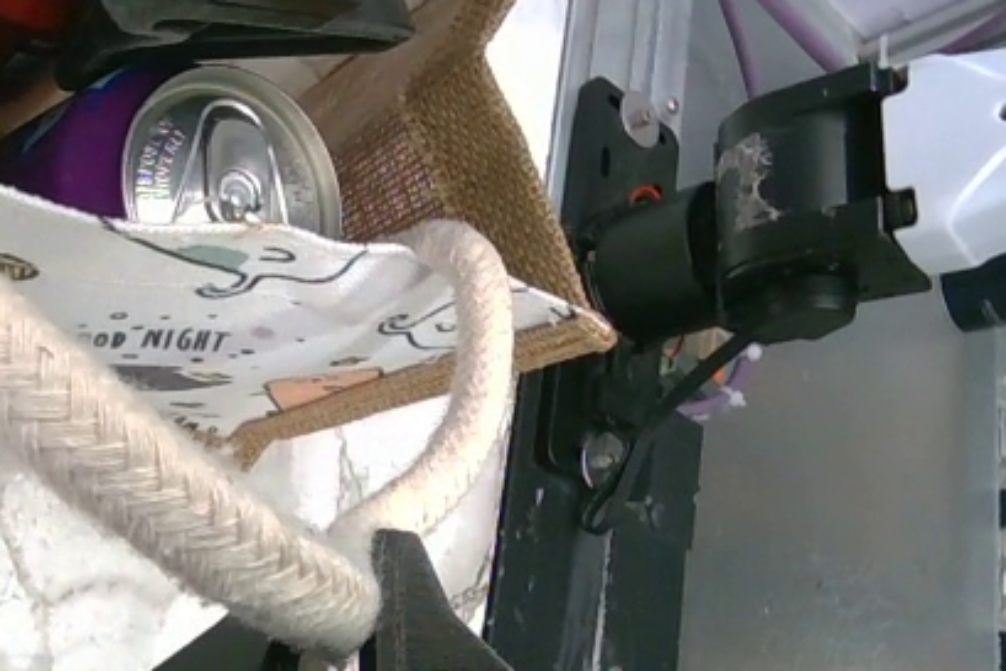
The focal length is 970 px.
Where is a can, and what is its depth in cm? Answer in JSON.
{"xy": [205, 143], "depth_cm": 19.6}
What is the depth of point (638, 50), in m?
0.503
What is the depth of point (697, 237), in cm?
39.6
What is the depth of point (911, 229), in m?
0.319
